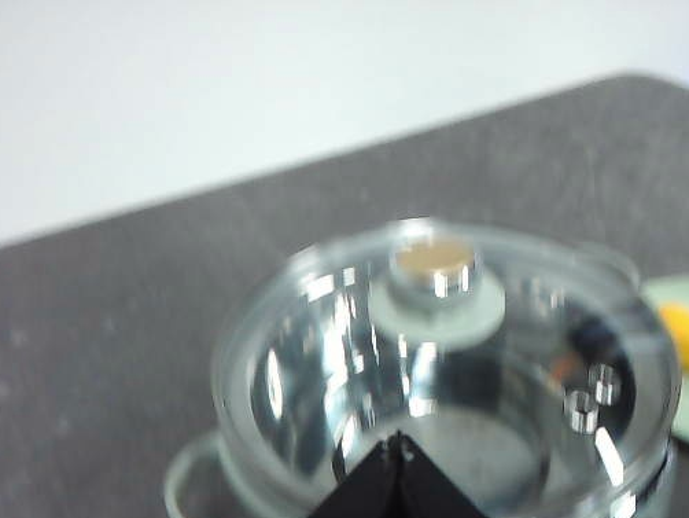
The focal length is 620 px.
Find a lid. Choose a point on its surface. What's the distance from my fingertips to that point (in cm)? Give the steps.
Where the fingertips would meet: at (395, 456), depth ≈ 13.3 cm
Lid: at (573, 426), depth ≈ 35.0 cm
Forward = object depth - fingertip depth = 35.0 - 13.3 = 21.7 cm
Right of the fingertips ≈ 9.9 cm
Down from the fingertips ≈ 2.7 cm
Straight-line distance = √(forward² + right² + down²) = √(21.7² + 9.9² + 2.7²) = 24.0 cm
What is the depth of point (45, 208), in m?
0.704
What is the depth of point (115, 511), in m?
0.427
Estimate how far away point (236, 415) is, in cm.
30.5
